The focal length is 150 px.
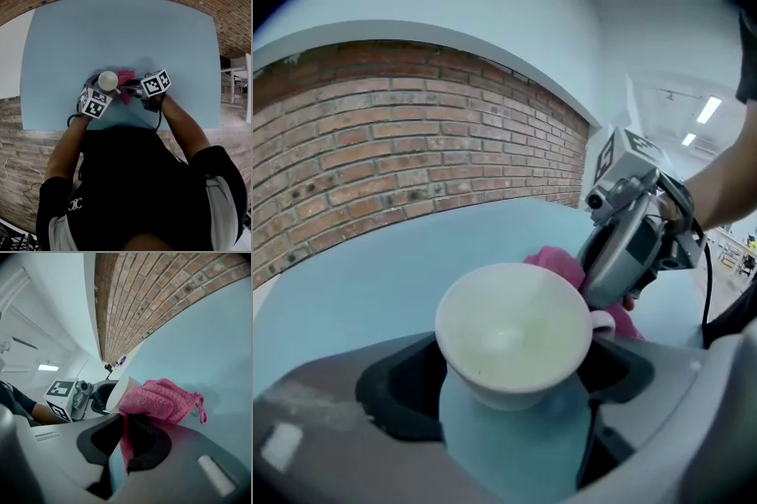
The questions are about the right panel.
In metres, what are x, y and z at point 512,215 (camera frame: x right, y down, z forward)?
(0.026, -0.125, 0.510)

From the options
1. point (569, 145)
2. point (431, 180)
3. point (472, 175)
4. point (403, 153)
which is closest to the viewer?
point (403, 153)

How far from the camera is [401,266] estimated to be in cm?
25.7

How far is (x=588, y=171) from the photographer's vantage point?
1186mm

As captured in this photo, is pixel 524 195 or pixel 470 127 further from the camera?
pixel 524 195

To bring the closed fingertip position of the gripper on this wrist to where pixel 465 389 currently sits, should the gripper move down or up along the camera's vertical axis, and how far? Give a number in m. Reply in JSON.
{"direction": "down", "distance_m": 0.066}

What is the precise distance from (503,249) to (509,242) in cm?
3.4

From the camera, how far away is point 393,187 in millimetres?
412

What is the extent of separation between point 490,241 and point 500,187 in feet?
1.553

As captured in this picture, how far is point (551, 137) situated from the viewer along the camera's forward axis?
0.792 m

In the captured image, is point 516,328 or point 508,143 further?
point 508,143

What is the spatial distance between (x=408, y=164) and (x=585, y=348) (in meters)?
0.617

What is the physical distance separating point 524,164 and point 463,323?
33.67 inches

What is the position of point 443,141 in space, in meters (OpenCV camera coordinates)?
(-0.225, -0.407, 0.454)

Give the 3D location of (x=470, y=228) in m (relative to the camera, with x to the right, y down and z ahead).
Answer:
(-0.095, -0.065, 0.410)

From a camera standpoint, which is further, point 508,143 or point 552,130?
point 552,130

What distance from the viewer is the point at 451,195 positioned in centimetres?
56.7

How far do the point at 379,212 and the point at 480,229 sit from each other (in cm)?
36.2

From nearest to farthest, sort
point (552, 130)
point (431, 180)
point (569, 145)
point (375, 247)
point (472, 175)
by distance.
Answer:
point (375, 247) < point (431, 180) < point (472, 175) < point (552, 130) < point (569, 145)

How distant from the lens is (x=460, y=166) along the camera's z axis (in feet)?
1.777

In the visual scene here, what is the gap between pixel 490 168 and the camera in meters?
0.627

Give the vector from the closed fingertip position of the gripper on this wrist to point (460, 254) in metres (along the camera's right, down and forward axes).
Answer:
(-0.098, -0.051, 0.187)

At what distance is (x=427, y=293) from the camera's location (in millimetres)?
203

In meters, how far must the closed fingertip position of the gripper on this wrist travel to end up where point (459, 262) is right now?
0.194

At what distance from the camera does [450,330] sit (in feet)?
0.247

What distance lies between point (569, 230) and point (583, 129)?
1.253m

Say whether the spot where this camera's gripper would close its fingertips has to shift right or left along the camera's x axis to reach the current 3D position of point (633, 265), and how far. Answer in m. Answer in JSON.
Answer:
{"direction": "right", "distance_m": 0.077}
